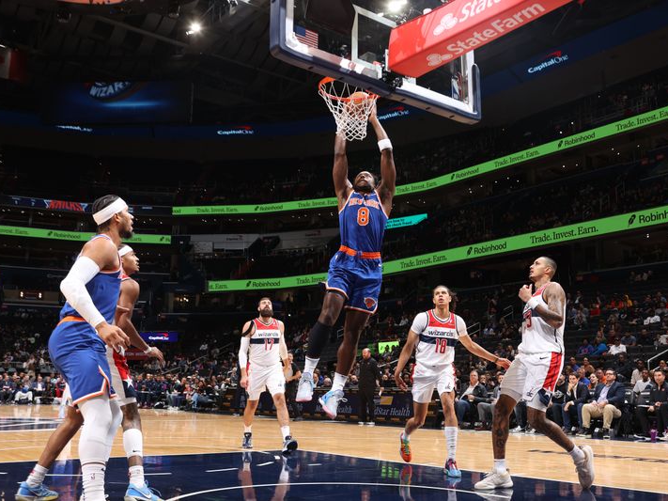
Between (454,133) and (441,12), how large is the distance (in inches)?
1268

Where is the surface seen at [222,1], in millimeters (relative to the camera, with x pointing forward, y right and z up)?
(28395, -4792, 10680)

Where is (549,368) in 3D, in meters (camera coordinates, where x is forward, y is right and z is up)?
(6.90, 2.27, -1.25)

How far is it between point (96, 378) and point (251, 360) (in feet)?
22.0

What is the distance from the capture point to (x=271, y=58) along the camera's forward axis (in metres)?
37.4

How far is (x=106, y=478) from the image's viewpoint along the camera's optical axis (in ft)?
22.1

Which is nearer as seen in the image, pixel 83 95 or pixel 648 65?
pixel 648 65

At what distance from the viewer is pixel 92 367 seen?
4353 millimetres

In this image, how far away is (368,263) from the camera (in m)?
5.78

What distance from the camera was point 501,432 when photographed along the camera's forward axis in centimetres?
707

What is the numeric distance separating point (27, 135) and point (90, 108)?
9789 millimetres

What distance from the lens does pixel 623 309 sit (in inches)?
903

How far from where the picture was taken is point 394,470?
7813 millimetres

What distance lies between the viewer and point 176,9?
24.6 meters

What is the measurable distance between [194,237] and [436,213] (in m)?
17.3

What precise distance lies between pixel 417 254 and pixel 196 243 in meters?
17.5

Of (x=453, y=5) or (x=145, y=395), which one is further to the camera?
(x=145, y=395)

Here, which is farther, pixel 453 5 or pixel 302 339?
pixel 302 339

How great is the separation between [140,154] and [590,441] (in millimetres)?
40763

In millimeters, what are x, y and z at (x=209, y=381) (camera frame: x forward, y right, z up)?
(27654, -5175, -5454)

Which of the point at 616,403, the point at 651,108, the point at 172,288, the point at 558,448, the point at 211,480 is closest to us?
the point at 211,480

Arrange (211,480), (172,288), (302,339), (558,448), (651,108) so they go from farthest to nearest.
1. (172,288)
2. (302,339)
3. (651,108)
4. (558,448)
5. (211,480)

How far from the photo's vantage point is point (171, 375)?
113 feet
